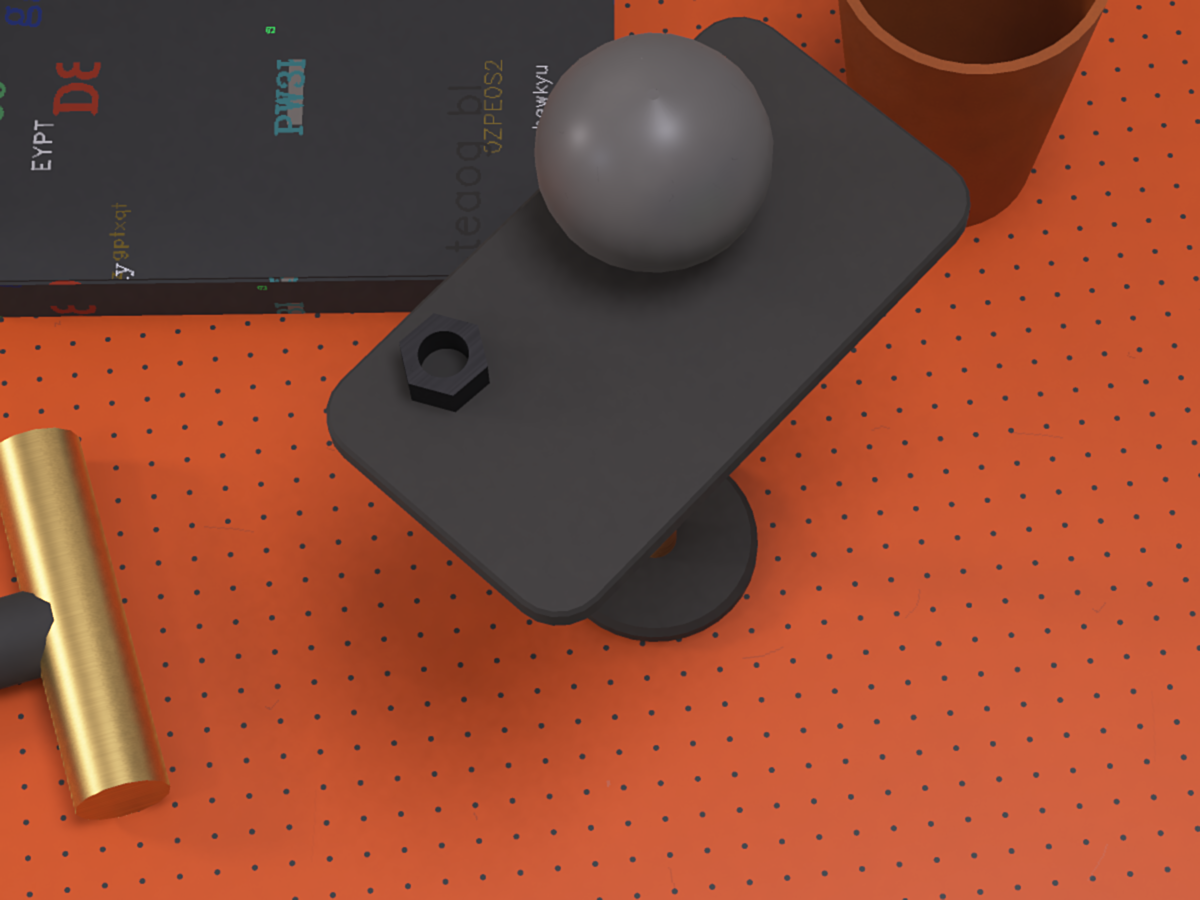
[request] How far apart are the nut near x=438, y=339 and the ball near x=653, y=152 in real space, point to point? No need to be exact. Write numbers in words.
[reply] Seven centimetres
[request] Give the depth of the ball near x=653, y=152 relative to the camera. No need to be exact. Write numbers in words.
[reply] Seventy-five centimetres
[request] How far are the surface at x=426, y=466 and the surface at x=528, y=105 from each other? No need to be exact. Write numbers in words.
[reply] Twenty-two centimetres
[request] between the nut near x=438, y=339 and the surface at x=1118, y=556 which is further from camera
[reply] The surface at x=1118, y=556
